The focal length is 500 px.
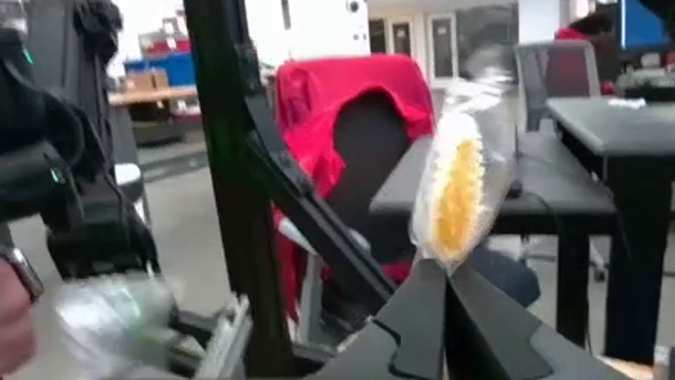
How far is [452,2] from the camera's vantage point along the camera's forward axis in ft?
15.563

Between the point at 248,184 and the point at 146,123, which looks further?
the point at 146,123

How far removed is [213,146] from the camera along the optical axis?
373 millimetres

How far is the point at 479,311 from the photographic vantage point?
7.6cm

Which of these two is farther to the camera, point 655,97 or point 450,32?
point 450,32

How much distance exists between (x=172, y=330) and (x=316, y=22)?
12.724 ft

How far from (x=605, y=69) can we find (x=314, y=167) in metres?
1.847

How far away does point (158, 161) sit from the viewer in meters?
3.732

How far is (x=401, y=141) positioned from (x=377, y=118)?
0.306 ft

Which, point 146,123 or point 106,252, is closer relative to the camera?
point 106,252

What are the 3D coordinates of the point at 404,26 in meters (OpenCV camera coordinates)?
(0.675, -1.616, 4.877)

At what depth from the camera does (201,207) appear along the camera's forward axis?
3953 millimetres

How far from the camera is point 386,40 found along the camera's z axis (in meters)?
4.942

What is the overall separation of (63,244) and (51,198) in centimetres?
16.4

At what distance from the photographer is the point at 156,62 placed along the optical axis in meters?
3.301

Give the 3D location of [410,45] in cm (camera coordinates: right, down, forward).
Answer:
(74.0, -144.3, 490.3)

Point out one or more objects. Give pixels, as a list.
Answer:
- wrapped toothbrush (450, 192)

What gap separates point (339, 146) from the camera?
4.054ft
